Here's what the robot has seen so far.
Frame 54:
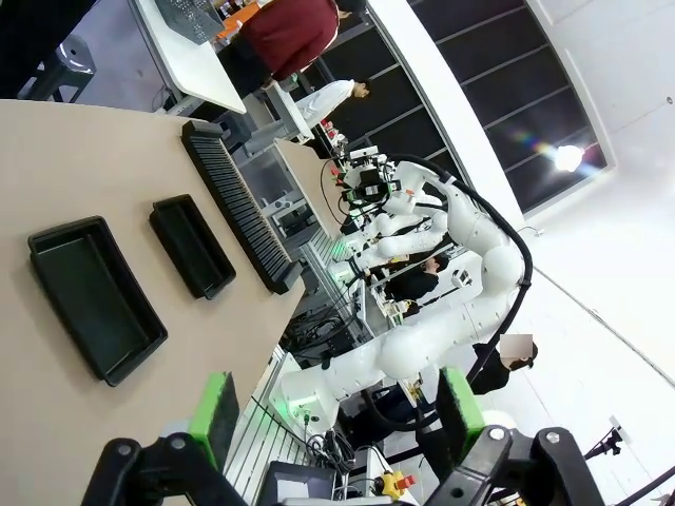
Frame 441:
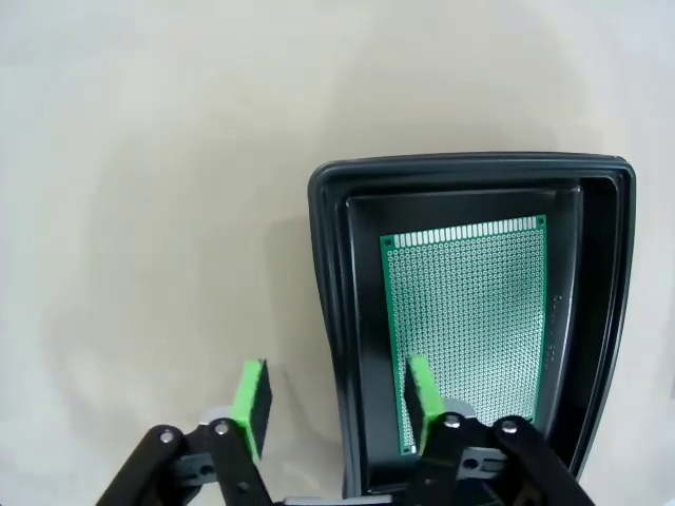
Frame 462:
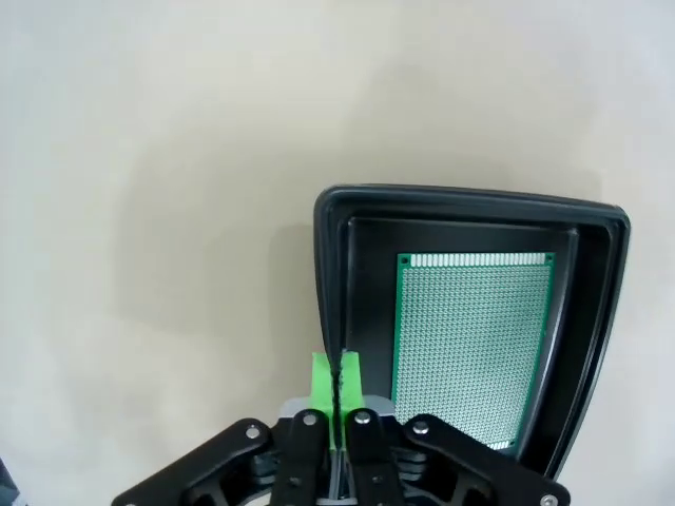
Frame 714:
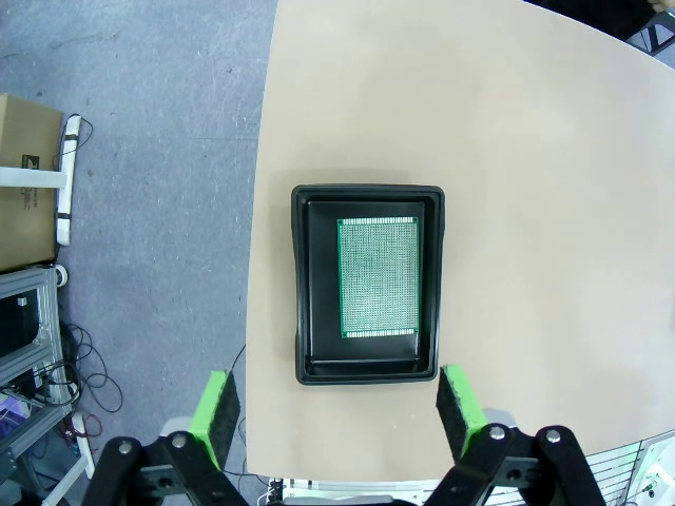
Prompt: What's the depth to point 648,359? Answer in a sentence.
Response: I'd say 41cm.

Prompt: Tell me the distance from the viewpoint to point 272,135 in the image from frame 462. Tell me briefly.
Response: Close to 15cm.

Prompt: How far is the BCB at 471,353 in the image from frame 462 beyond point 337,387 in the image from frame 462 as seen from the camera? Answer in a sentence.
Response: That's about 3cm.

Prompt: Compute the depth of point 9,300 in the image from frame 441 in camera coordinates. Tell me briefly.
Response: About 16cm.

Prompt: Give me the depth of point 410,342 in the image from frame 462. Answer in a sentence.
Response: I'd say 16cm.

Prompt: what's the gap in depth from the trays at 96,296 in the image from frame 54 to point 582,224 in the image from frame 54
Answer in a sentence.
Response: I'd say 359cm.

